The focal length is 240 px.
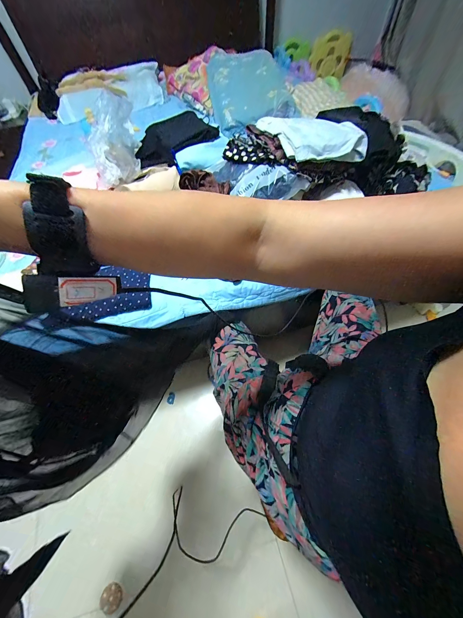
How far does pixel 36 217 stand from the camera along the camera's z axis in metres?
0.161

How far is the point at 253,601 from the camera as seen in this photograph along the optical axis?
75.9 centimetres

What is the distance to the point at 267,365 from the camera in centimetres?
56.3

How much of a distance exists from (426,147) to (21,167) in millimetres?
1838

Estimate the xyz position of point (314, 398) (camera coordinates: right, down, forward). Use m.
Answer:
(0.129, 0.139, 0.364)

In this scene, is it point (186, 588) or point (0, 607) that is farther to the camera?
point (186, 588)

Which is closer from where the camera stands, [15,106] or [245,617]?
[245,617]

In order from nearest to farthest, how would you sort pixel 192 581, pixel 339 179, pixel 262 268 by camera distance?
pixel 262 268, pixel 339 179, pixel 192 581

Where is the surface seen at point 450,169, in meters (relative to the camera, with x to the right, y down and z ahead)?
(0.913, -0.582, 0.980)

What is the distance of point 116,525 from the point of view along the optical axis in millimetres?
804

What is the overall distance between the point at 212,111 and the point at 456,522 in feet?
5.721

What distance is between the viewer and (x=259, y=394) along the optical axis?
0.487m

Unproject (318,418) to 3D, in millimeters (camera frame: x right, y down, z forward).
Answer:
(124, 155, 334)

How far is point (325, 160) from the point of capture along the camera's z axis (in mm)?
634

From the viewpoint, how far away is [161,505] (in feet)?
2.795

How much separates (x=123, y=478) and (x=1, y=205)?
3.303 ft

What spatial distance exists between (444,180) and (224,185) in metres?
0.855

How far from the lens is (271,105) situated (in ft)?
3.913

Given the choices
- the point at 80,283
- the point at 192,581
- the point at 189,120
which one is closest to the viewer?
the point at 80,283

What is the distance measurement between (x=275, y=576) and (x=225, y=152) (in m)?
1.451

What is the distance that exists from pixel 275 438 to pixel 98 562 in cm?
87.8

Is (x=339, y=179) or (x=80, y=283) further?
(x=339, y=179)

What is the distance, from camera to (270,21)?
1810 mm
